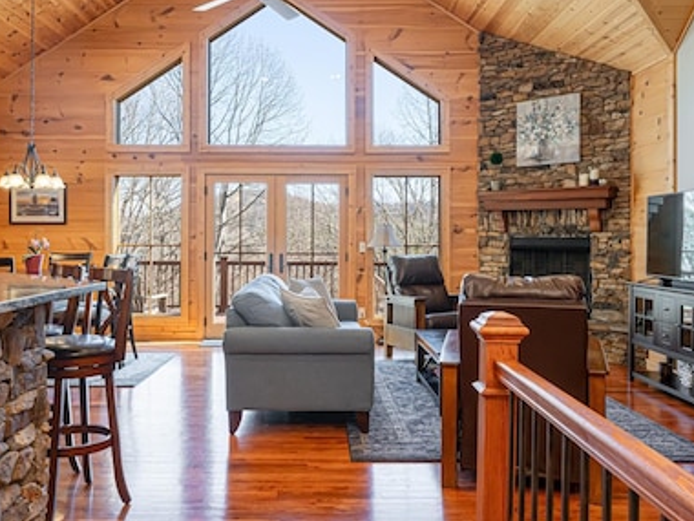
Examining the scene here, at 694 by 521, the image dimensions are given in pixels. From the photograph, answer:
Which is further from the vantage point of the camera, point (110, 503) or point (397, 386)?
point (397, 386)

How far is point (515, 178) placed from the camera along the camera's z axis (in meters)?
7.86

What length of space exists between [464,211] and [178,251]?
3.57 meters

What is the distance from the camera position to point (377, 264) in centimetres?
795

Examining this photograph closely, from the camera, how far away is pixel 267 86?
7994 mm

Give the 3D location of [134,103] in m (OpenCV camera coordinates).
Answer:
(-2.69, -1.98, 7.81)

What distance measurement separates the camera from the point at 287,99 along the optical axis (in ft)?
26.3

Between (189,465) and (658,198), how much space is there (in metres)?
4.51

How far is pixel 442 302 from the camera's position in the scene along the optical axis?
6717 mm

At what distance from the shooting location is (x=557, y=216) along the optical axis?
7.50 m

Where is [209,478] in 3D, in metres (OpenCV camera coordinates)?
(-0.72, 1.13, 3.27)

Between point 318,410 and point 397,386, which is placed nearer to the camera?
point 318,410

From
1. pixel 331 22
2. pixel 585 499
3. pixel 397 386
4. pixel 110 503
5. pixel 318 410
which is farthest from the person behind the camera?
pixel 331 22

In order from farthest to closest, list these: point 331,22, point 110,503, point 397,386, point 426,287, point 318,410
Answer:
1. point 331,22
2. point 426,287
3. point 397,386
4. point 318,410
5. point 110,503

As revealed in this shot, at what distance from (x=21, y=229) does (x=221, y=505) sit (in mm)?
6005

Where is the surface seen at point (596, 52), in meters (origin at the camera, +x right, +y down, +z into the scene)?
(2.55, -2.16, 7.04)

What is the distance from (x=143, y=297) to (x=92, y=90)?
8.69 feet

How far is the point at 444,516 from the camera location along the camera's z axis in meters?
2.94

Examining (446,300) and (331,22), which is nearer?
(446,300)

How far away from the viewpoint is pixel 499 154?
25.9 ft

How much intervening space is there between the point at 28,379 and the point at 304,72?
644 cm

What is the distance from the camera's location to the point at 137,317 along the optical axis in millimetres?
7665

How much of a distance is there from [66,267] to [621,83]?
19.5 ft
